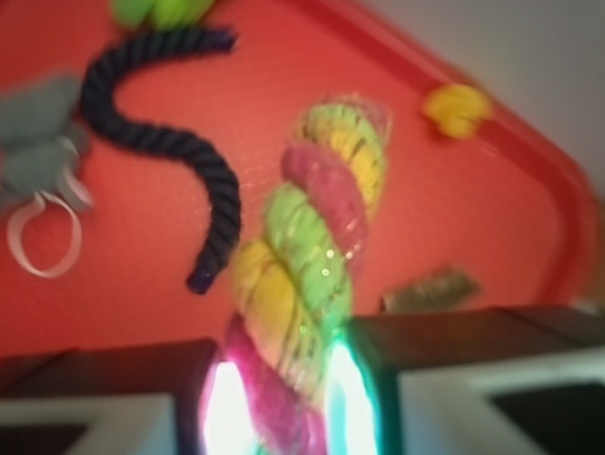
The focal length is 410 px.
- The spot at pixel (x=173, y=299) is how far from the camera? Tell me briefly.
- Estimated at 22 centimeters.
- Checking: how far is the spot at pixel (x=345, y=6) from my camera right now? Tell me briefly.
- I'd say 23 centimeters.
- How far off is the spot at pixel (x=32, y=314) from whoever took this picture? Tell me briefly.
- That's 21 centimeters.
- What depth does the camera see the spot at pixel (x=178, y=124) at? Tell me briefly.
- Its depth is about 22 centimeters.
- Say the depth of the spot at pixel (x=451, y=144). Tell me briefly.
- Approximately 26 centimeters.
